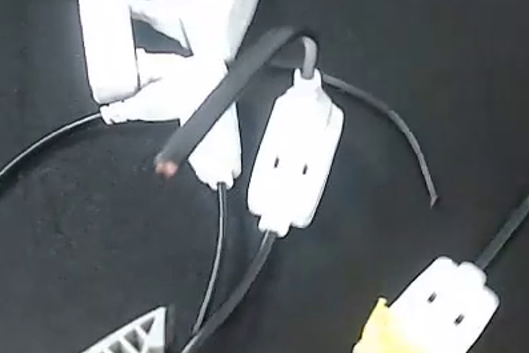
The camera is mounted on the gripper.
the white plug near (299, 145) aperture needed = 3.0 cm
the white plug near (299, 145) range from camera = 24.5 cm
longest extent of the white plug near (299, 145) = 6.2 cm
